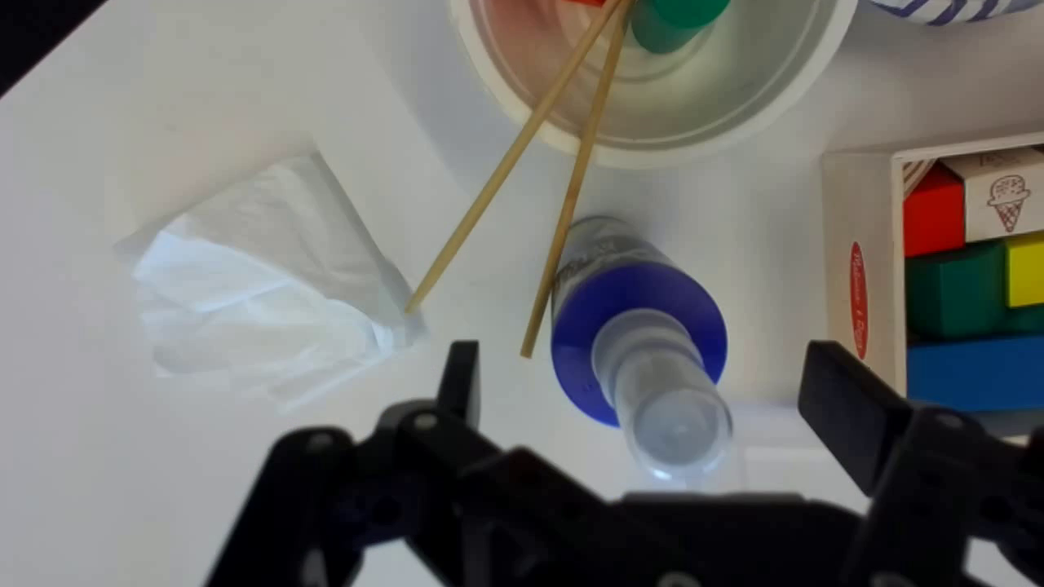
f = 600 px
**What's the distance to the crumpled tissue from the camera position in cm? Round it.**
~29 cm

**Measure the width of the crumpled tissue from the image. I need it in cm. Round it.**
~13 cm

